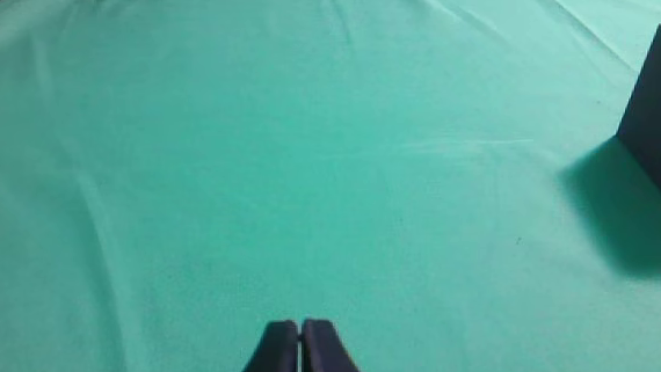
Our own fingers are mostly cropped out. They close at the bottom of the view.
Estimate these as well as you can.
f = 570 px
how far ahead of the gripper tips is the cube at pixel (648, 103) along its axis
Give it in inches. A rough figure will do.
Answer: Estimated 10 in.
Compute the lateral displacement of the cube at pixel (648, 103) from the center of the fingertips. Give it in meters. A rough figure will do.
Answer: Approximately 0.22 m right.
